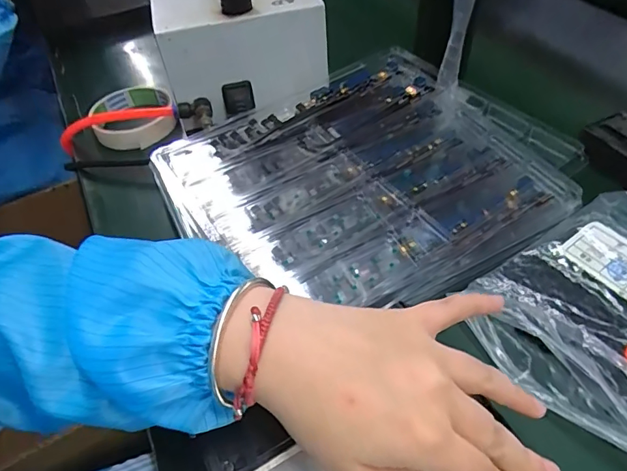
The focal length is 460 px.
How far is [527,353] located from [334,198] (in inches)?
6.46

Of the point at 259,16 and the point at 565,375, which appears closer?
the point at 565,375

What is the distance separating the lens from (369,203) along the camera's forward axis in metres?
0.34

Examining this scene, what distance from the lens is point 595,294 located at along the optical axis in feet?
0.98

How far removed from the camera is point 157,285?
0.683 feet

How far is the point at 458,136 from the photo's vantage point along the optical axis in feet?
1.25

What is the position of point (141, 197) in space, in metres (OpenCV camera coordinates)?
(-0.168, -0.037, 0.449)

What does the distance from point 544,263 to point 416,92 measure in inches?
7.30

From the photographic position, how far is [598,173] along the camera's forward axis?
1.173 feet

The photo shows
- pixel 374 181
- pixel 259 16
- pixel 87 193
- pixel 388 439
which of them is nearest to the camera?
pixel 388 439

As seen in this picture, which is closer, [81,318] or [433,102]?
[81,318]

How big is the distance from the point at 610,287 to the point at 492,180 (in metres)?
0.11

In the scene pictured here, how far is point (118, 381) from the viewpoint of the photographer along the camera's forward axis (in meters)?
0.20

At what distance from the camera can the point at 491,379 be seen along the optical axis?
0.22m

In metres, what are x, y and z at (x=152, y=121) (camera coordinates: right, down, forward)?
(-0.156, -0.111, 0.447)

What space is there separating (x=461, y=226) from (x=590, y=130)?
0.18m

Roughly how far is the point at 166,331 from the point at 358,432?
3.66 inches

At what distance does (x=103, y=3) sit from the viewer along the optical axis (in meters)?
0.80

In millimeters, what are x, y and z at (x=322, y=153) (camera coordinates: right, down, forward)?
(8, -66, 373)

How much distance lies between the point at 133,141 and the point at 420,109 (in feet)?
0.92

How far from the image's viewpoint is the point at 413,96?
40.8 centimetres

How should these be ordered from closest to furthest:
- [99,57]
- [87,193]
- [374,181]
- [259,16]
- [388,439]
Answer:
[388,439], [374,181], [259,16], [87,193], [99,57]

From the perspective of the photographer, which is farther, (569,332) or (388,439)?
(569,332)
